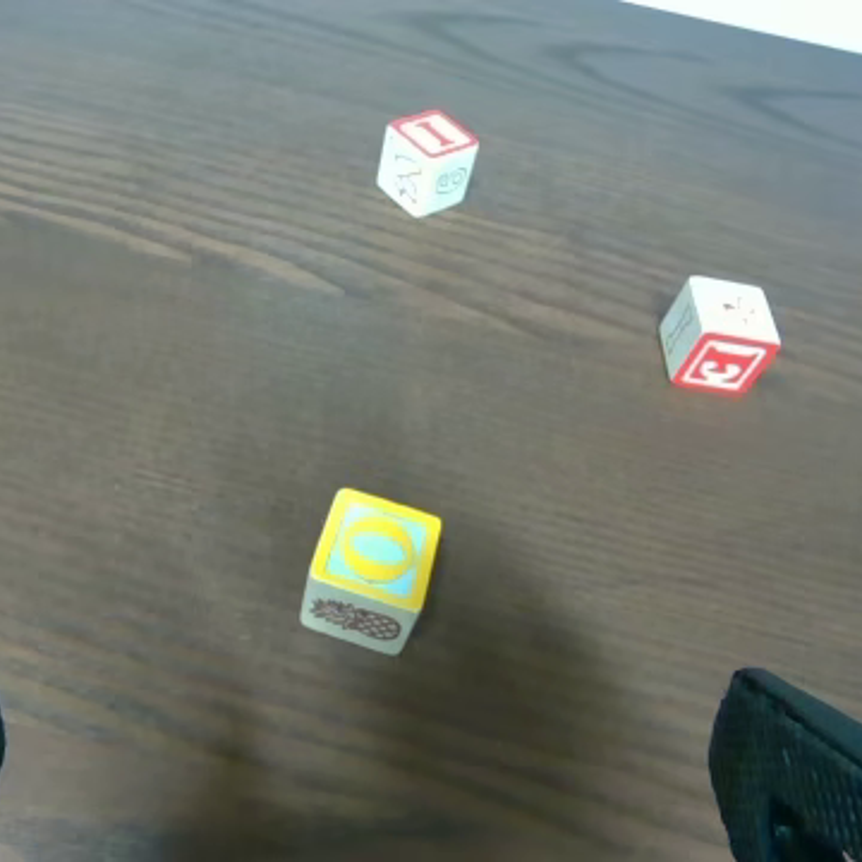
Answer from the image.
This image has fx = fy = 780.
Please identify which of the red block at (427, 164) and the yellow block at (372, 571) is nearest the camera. the yellow block
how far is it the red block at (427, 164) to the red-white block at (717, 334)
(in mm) 133 millimetres
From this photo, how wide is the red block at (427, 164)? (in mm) 40 millimetres
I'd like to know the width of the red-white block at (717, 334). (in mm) 45 millimetres
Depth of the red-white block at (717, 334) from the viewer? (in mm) 280 millimetres
